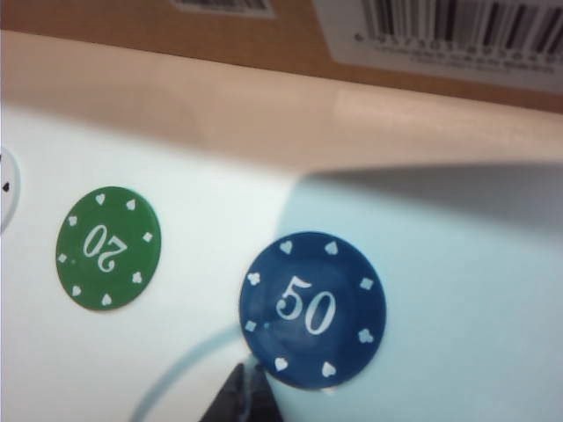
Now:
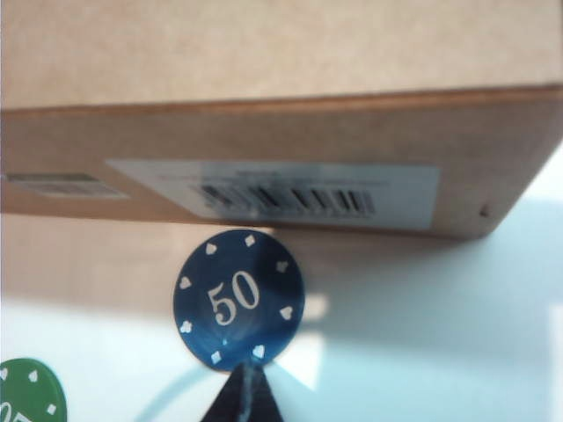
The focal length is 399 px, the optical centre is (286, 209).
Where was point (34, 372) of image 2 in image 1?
[132, 201]
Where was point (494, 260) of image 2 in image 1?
out of view
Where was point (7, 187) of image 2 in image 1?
out of view
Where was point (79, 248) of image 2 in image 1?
[188, 88]
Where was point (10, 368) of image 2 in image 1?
[107, 194]
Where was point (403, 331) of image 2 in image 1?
[541, 213]
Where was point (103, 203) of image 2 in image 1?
[235, 28]
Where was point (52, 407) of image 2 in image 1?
[148, 235]
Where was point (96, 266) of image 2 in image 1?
[204, 108]
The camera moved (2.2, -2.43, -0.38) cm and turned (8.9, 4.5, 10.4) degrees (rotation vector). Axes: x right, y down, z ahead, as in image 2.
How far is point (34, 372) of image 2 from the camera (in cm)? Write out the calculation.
In image 1: (132, 201)
Lens distortion: small
Corrected for the turn = (132, 201) rotated by (-8.9, -4.5, -10.4) degrees = (99, 296)
Disparity in y = 296 − 372 = -76 px
Pixels from centre = 296 − 209 = 87 px
Depth = (focal length × move down − pixels from centre × move ahead) / disparity = (399 × (-2.43) − 87 × (-0.38)) / (-76) = (-969.57 − (-33.06)) / (-76) = -936.51 / (-76) = 12.3 cm
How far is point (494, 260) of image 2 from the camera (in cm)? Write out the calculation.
In image 1: out of view, so can't triangulate
Depth ≈ 9.6 cm
